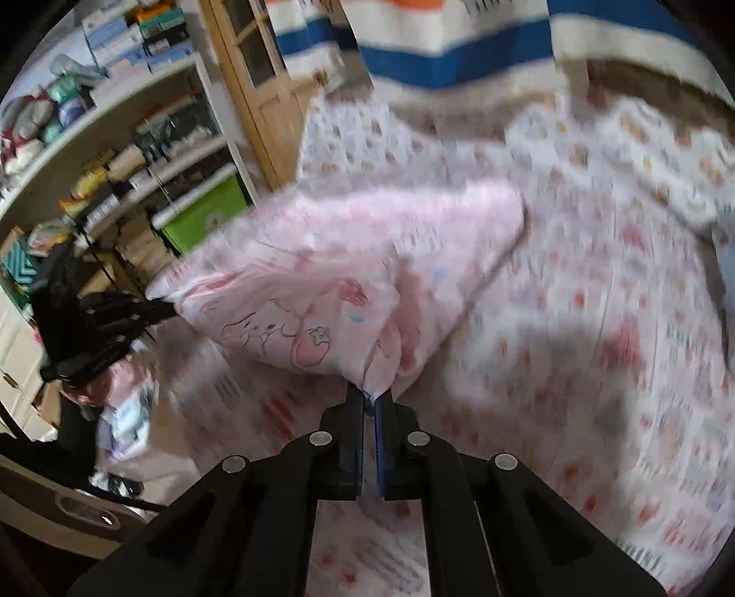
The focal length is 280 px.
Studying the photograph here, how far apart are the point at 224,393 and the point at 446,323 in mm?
178

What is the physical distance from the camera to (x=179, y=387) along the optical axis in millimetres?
215

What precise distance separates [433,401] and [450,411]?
0.012 m

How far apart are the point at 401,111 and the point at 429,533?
54.5 centimetres

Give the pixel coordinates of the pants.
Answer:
(349,276)

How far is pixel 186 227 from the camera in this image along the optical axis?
1005 millimetres

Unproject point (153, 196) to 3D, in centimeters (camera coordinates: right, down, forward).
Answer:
(-89.4, -46.6, 85.4)

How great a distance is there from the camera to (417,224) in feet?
0.878

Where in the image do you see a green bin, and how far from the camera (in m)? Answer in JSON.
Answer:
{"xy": [202, 216], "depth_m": 1.044}

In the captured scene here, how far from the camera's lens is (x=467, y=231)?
0.769 feet

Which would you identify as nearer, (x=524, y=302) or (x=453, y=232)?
(x=524, y=302)

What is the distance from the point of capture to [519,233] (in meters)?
0.233

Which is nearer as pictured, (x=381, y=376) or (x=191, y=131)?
(x=381, y=376)

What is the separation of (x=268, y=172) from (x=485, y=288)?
136.9 centimetres

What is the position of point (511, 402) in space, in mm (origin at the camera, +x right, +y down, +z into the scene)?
(82, 54, 140)

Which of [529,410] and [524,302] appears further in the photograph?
[524,302]

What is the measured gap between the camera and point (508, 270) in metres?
0.209

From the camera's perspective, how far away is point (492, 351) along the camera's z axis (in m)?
0.166

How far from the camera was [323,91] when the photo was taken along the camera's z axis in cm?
51.8
